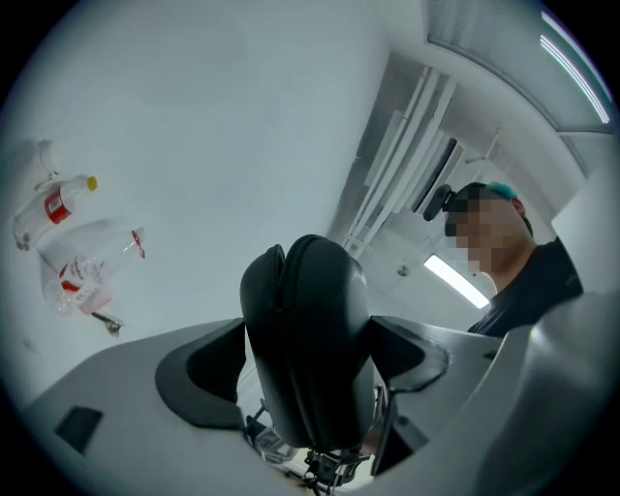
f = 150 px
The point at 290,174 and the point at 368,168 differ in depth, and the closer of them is the point at 290,174.
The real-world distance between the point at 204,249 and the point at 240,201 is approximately 9.9 inches.
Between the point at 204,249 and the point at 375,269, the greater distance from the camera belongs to the point at 375,269.
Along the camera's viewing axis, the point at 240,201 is 22.0 inches out.
